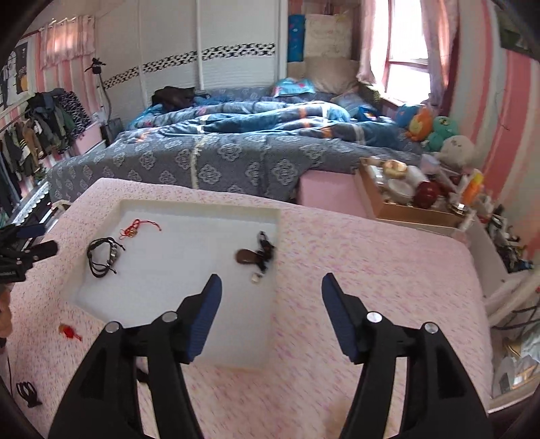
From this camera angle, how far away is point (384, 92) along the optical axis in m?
1.48

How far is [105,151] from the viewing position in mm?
755

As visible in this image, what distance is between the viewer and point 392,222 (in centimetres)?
43.7

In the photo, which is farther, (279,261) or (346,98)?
(346,98)

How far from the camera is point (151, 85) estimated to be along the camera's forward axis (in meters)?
2.11

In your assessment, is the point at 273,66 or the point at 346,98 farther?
the point at 273,66

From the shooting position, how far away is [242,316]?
237mm

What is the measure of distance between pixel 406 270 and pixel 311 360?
0.21m

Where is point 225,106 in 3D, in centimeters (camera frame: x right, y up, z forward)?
(-32.4, 83.8, 131.9)

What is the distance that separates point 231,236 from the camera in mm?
329

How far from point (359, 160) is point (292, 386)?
606 mm

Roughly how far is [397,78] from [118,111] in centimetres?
379.0

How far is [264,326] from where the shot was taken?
0.23 meters

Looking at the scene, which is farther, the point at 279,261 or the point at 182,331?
the point at 279,261

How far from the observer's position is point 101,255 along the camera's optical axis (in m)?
0.28

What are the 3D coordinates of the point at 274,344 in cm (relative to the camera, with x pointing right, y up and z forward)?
(0.5, -14.3, 21.2)

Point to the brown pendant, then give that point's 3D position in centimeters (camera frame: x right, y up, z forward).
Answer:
(248, 256), at (-3.1, -4.9, 29.4)

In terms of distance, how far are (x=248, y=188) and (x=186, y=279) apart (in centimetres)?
51.2
